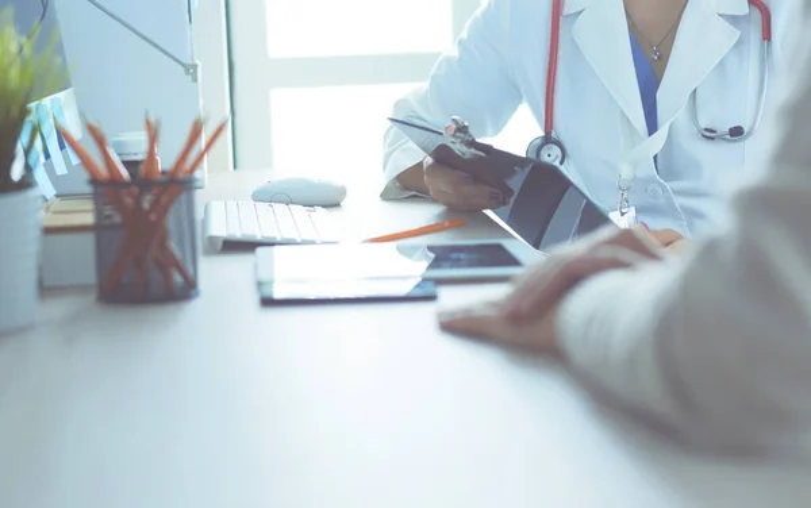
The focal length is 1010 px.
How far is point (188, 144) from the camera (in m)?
0.89
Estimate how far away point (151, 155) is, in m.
0.91
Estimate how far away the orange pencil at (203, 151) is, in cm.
91.6
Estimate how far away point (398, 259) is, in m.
0.99
